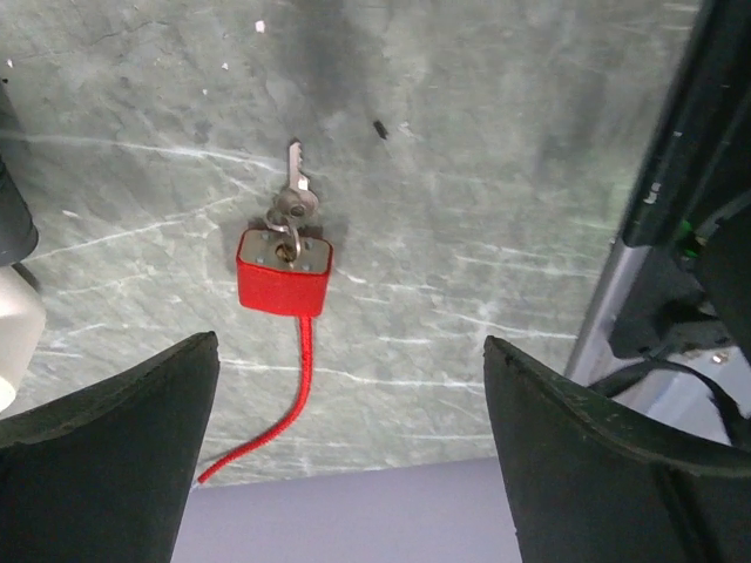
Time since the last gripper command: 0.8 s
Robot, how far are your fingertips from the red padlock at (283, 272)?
4.4 centimeters
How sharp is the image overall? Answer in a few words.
Slightly soft and a bit blurry
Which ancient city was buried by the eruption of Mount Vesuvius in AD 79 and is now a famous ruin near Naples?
The city was Pompeii.
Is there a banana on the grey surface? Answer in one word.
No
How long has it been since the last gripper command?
It has been 0.8 seconds since the last gripper command.
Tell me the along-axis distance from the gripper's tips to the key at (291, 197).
5.5 centimeters
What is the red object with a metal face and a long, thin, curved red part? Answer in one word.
Padlock
